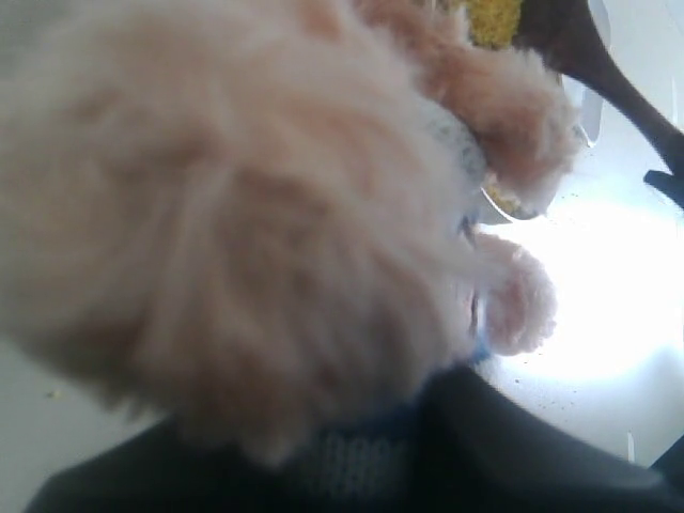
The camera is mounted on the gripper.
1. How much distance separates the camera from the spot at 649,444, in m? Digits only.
0.60
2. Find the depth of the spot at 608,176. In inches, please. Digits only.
23
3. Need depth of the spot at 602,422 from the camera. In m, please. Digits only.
0.51
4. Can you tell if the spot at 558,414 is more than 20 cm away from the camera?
yep
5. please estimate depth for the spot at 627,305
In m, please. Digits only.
0.60
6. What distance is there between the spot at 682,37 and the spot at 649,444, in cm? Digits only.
77
